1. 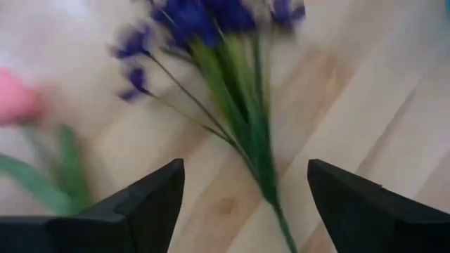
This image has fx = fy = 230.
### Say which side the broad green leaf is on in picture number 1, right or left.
left

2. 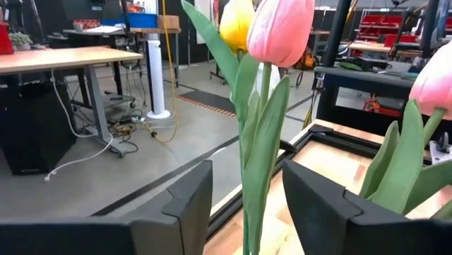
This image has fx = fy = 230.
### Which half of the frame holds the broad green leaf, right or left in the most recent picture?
right

